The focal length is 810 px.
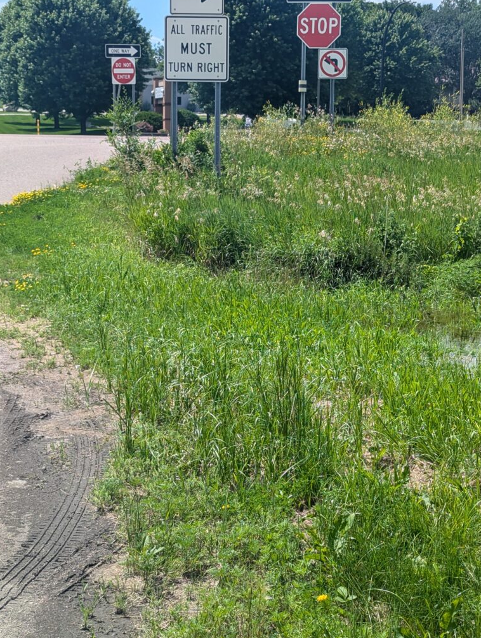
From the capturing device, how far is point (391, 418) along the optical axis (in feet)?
14.8

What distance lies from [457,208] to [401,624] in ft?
26.0

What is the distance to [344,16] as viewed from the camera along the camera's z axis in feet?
188

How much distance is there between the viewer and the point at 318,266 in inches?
341

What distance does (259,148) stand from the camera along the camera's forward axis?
18.1m

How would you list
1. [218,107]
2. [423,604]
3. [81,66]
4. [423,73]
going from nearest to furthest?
[423,604]
[218,107]
[81,66]
[423,73]

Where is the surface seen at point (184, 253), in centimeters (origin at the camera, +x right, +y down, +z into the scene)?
(-66, -76, 952)

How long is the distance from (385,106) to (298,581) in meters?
22.5

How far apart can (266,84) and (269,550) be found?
50586 millimetres

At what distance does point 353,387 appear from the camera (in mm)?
5070

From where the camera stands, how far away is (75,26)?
2353 inches

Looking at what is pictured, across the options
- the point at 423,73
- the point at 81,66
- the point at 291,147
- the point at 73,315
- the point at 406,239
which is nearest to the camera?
the point at 73,315

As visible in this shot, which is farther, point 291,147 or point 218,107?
point 291,147

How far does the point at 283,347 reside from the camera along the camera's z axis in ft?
17.4

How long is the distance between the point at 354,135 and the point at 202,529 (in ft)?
57.0

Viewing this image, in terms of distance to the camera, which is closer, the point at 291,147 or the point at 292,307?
the point at 292,307

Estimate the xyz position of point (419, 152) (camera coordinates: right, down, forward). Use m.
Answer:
(3.65, -3.39, 16.50)

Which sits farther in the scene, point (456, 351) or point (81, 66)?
point (81, 66)

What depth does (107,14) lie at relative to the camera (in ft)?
202

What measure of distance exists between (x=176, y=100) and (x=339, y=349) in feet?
29.0

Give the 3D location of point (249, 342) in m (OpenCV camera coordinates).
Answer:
(0.07, 0.17, 5.84)

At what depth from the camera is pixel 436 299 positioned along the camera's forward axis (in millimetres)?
8105

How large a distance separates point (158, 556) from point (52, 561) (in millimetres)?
474
